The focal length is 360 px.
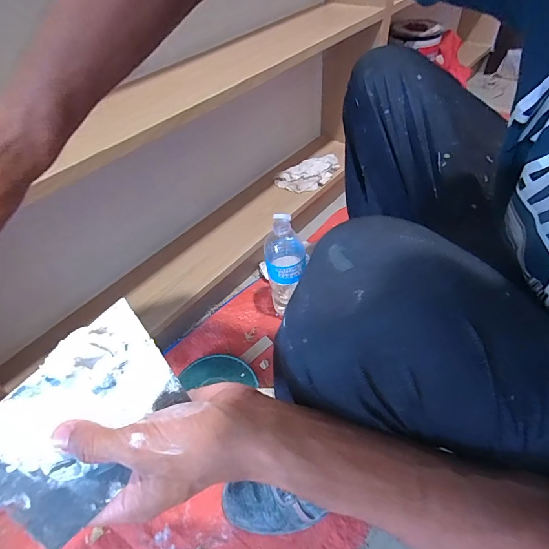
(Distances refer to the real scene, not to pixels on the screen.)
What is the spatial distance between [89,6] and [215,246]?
577 mm

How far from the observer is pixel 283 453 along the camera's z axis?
0.689 ft

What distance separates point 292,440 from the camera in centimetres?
21.6

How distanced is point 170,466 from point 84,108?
281mm

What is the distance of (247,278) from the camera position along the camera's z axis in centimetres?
89.7

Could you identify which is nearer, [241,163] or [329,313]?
[329,313]

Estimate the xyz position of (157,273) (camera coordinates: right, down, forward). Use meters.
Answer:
(-0.243, -0.002, 0.755)

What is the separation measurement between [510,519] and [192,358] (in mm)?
604

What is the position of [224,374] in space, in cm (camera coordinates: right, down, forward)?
(-9.7, 19.4, 70.5)

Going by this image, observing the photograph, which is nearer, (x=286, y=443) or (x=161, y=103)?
(x=286, y=443)

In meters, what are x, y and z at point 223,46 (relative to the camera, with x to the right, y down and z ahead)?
(-0.098, -0.438, 0.697)

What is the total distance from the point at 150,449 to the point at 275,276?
20.33 inches

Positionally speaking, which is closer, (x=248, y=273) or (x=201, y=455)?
(x=201, y=455)

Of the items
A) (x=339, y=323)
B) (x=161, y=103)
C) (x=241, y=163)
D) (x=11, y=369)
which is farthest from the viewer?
(x=241, y=163)

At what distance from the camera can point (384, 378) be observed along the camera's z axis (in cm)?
20.4

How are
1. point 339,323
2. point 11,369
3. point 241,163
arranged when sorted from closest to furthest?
point 339,323 → point 11,369 → point 241,163

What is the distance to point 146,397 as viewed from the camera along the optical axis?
0.779ft

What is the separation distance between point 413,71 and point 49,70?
41.4 centimetres

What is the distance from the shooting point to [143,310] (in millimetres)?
690

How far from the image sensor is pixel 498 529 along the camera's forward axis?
212 mm

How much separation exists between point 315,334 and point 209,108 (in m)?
0.459

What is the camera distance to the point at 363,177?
0.566 metres

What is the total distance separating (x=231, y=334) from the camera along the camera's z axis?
777 millimetres
